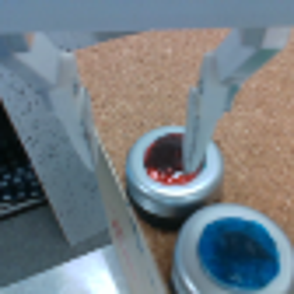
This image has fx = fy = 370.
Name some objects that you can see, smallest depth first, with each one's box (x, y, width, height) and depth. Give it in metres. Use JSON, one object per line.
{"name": "silver jar with blue top", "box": [172, 203, 122, 91], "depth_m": 0.201}
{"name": "silver jar with red top", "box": [126, 126, 98, 94], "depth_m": 0.238}
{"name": "black keyboard", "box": [0, 105, 46, 112], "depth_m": 1.693}

